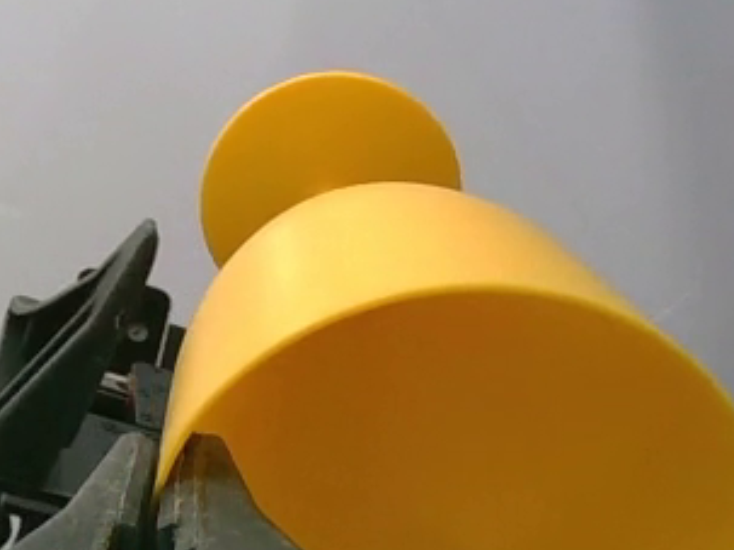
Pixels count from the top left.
Of the spot at [27, 381] and the spot at [524, 459], which sits deeper in the scene?
the spot at [27, 381]
Give me the range from the camera to the spot at [405, 384]. Answer in m. Roughly is fine.
around 0.19 metres
What's the camera's distance to the spot at [667, 471] in m? Roughly is fine.
around 0.16 metres
Measure the spot at [289, 44] to the spot at [524, 459], straight line. Answer in m. Roughly is fine.
around 0.53 metres
depth of the spot at [90, 325]
Answer in m. Roughly is fine.
around 0.24 metres
Determine the distance from the spot at [667, 471] to the spot at [27, 381]. Answer in m. Roughly is fine.
around 0.17 metres
Tell me the distance between the camera and the spot at [289, 44]. Answer in m. Roughly is fine.
around 0.66 metres
Measure how far the spot at [90, 325] and the spot at [405, 384] are from each other. Answer in m. Roughly is fine.
around 0.10 metres
